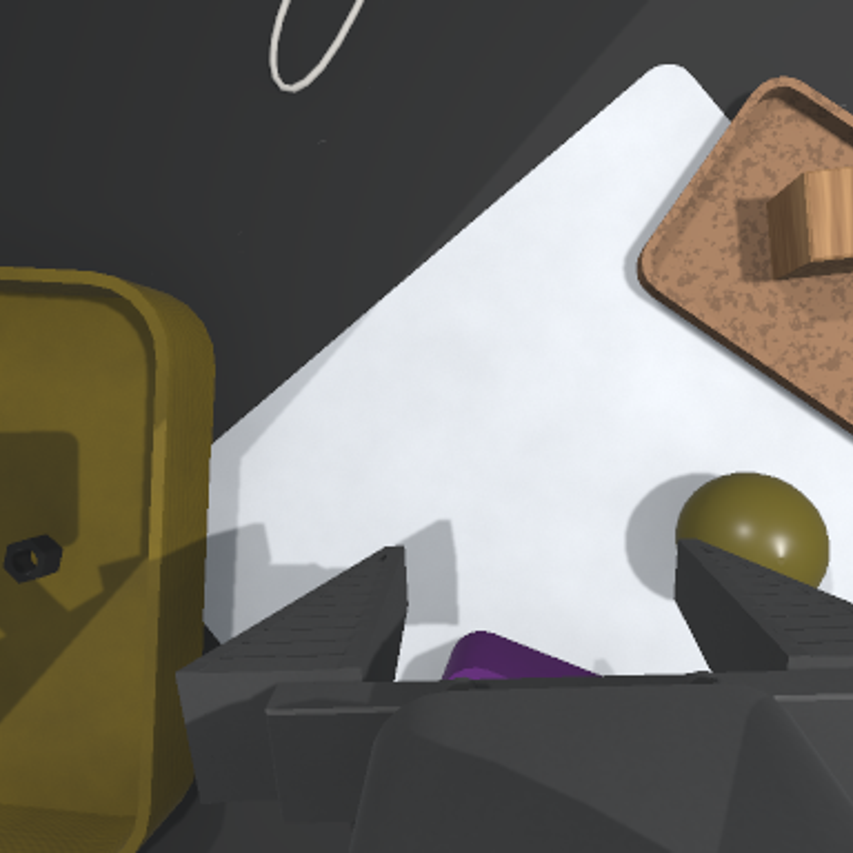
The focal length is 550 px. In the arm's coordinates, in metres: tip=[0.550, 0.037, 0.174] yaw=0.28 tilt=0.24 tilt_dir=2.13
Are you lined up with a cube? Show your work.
Cube: at (836, 221)
Spot straight below the gripper: (531, 492)
Error right in the image ≈ 0.117 m
Error up in the image ≈ 0.108 m
Image right, in the arm's axes = (cos(yaw), sin(yaw)) = (cos(0.28), sin(0.28)) = (0.961, 0.276)
Image up, in the arm's axes = (-sin(yaw), cos(yaw)) = (-0.276, 0.961)
Move = error right × image right + error up × image up = 0.117 × (0.961, 0.276) + 0.108 × (-0.276, 0.961) = (0.083, 0.136) m
New position = tip + move = (0.550, 0.037) + (0.083, 0.136) = (0.633, 0.173) m
Length of the move = √(0.083² + 0.136²) = 0.159 m
Lined up (within 0.02 m)? 0.159 ≥ 0.02, so no
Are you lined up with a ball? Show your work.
Ball: at (758, 525)
Spot straight below the gripper: (531, 492)
Error right in the image ≈ 0.082 m
Error up in the image ≈ -0.006 m
Image right, in the arm's axes = (cos(yaw), sin(yaw)) = (cos(0.28), sin(0.28)) = (0.961, 0.276)
Image up, in the arm's axes = (-sin(yaw), cos(yaw)) = (-0.276, 0.961)
Move = error right × image right + error up × image up = 0.082 × (0.961, 0.276) + (-0.006) × (-0.276, 0.961) = (0.080, 0.017) m
New position = tip + move = (0.550, 0.037) + (0.080, 0.017) = (0.630, 0.054) m
Length of the move = √(0.080² + 0.017²) = 0.082 m
Lined up (within 0.02 m)? 0.082 ≥ 0.02, so no
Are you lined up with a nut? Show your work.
Nut: at (23, 560)
Spot straight below the gripper: (531, 492)
Error right in the image ≈ -0.244 m
Error up in the image ≈ -0.029 m
Image right, in the arm's axes = (cos(yaw), sin(yaw)) = (cos(0.28), sin(0.28)) = (0.961, 0.276)
Image up, in the arm's axes = (-sin(yaw), cos(yaw)) = (-0.276, 0.961)
Move = error right × image right + error up × image up = -0.244 × (0.961, 0.276) + (-0.029) × (-0.276, 0.961) = (-0.226, -0.095) m
New position = tip + move = (0.550, 0.037) + (-0.226, -0.095) = (0.324, -0.058) m
Length of the move = √((-0.226)² + (-0.095)²) = 0.245 m
Lined up (within 0.02 m)? 0.245 ≥ 0.02, so no
